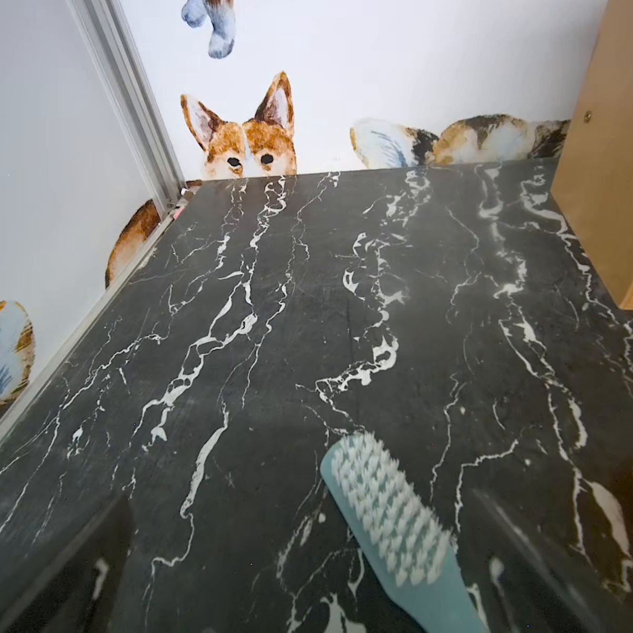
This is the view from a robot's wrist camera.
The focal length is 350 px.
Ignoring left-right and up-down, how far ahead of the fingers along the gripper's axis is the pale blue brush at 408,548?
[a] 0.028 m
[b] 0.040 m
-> a
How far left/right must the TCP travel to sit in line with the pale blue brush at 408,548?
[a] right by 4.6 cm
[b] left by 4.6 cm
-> a
